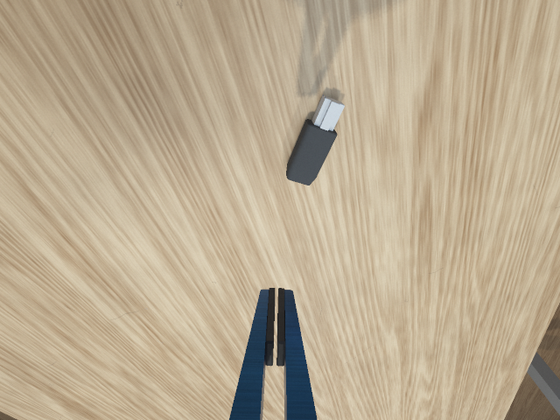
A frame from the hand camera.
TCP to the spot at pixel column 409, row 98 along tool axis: 103 mm
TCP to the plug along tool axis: 90 mm
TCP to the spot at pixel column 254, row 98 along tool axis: 95 mm
